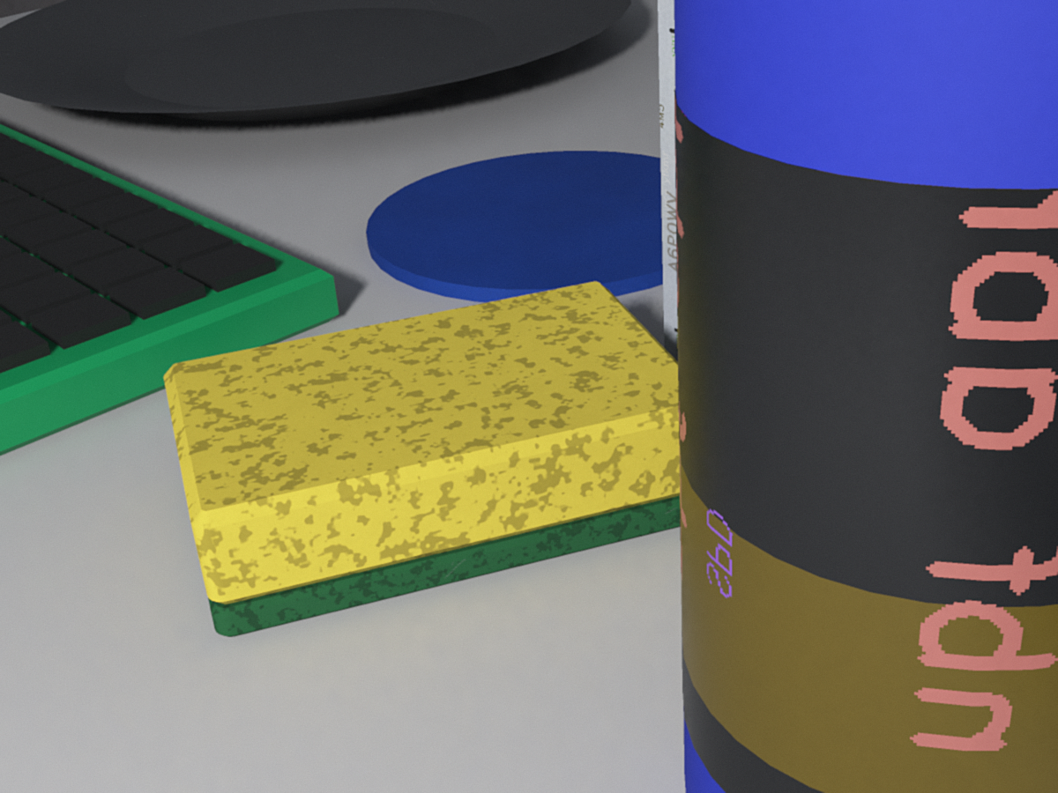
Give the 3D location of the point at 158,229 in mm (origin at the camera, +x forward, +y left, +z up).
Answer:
(341, 94, 42)

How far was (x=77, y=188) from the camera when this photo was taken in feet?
1.22

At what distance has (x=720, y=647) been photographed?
6.11 inches

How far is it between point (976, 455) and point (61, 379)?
0.21m

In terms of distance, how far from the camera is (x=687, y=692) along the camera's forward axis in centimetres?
17.2

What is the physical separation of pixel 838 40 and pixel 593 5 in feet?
1.43

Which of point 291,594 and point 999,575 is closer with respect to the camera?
point 999,575

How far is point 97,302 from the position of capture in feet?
0.99

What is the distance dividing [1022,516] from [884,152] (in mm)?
38

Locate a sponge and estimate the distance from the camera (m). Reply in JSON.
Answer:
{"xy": [423, 452], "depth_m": 0.222}

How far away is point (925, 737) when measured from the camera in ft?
0.46

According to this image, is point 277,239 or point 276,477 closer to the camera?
point 276,477

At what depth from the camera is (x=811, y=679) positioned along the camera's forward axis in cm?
14.4

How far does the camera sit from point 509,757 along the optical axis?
19.3 centimetres

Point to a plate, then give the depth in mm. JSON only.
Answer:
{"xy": [278, 52], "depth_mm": 544}

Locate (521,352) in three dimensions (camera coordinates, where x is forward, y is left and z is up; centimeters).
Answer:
(25.2, 0.1, 0.8)

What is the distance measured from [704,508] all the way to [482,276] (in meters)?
0.19

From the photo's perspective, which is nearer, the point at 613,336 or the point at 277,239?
the point at 613,336

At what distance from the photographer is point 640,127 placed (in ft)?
1.45
